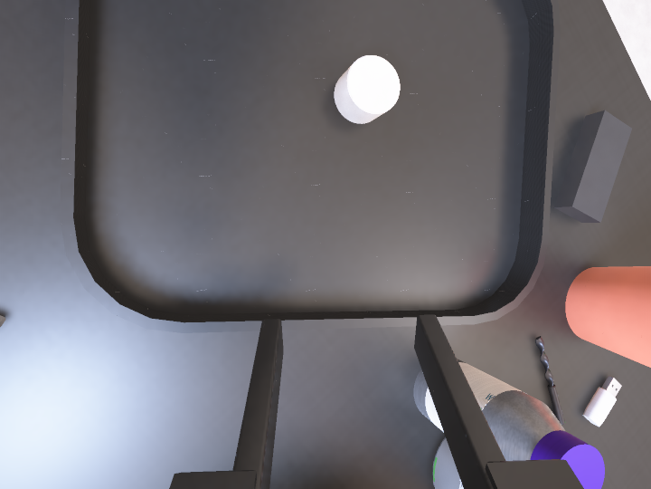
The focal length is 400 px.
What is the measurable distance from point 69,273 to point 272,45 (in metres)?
0.167

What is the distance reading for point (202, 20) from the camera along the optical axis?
0.726 ft

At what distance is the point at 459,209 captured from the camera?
275 millimetres

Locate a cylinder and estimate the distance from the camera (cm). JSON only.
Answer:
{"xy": [367, 90], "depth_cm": 22.6}

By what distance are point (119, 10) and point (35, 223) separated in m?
0.118

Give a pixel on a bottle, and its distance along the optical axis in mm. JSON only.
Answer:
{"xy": [521, 426], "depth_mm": 196}

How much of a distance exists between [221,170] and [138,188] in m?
0.045

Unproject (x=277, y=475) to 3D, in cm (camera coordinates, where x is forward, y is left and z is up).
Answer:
(24.7, 3.0, -14.1)

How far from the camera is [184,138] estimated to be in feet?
0.725

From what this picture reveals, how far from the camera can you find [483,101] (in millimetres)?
277

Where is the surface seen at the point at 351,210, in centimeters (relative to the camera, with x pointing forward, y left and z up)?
(25.1, -1.6, 2.1)

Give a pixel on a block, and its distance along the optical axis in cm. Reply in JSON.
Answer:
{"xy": [593, 167], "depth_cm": 29.2}

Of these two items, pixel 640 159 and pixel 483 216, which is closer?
pixel 483 216

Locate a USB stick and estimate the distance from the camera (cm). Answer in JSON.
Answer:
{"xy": [602, 401], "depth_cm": 31.3}

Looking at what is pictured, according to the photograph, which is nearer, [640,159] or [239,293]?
[239,293]

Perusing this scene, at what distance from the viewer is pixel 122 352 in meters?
0.219

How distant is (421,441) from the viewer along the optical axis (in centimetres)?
27.6

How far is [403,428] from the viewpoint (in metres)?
0.272

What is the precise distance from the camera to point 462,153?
274 mm

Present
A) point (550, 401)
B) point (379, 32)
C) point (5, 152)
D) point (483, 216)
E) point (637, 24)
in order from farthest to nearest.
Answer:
point (637, 24) → point (550, 401) → point (483, 216) → point (379, 32) → point (5, 152)

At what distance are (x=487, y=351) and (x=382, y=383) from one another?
84 millimetres
